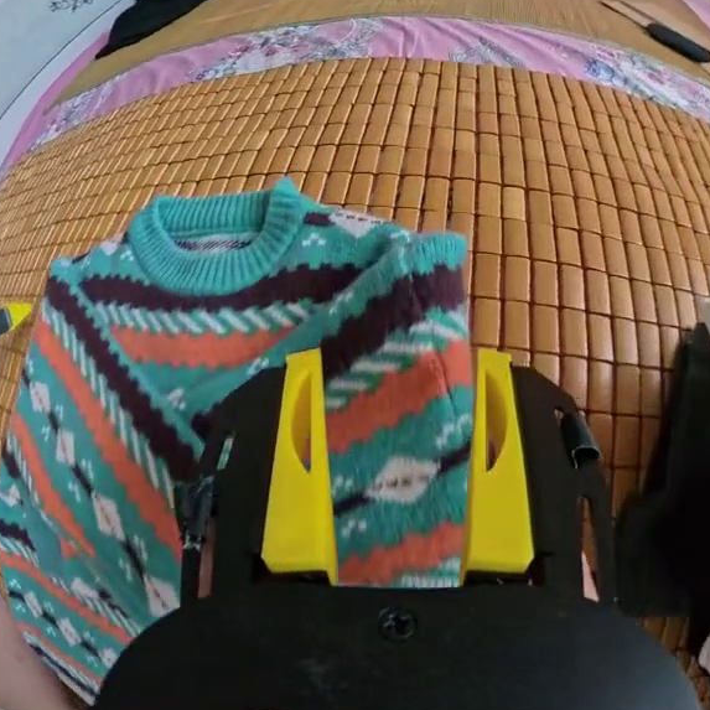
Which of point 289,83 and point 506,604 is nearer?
point 506,604

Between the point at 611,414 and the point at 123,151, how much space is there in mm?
770

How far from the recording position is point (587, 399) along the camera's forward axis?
0.240m

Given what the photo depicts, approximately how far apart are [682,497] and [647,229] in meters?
0.270

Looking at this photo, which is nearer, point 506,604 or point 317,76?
point 506,604

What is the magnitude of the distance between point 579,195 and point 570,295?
12.7 cm

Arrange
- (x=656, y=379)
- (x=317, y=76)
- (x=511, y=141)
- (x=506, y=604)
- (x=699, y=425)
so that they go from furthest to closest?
(x=317, y=76)
(x=511, y=141)
(x=656, y=379)
(x=699, y=425)
(x=506, y=604)

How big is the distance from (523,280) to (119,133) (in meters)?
0.733

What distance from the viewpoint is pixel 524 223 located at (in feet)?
0.964

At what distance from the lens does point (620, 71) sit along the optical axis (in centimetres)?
34.3

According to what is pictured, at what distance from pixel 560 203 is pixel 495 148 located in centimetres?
10.1

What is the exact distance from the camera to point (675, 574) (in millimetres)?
156

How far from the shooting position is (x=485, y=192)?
311 millimetres

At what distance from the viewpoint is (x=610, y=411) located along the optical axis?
233 millimetres

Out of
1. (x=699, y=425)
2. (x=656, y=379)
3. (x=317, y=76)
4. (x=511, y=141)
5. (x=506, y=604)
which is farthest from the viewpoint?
(x=317, y=76)

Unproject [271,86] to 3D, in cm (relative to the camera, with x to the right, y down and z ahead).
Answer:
(-14.1, -41.1, 44.0)

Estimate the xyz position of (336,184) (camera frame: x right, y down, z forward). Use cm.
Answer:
(-2.3, -18.2, 34.7)

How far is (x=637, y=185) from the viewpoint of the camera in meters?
0.282

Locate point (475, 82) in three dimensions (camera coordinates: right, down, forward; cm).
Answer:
(15.3, -37.4, 36.9)

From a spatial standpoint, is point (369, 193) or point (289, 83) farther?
point (289, 83)

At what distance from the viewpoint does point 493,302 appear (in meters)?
0.278

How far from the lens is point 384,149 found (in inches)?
13.83

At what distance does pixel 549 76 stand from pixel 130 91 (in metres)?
0.848
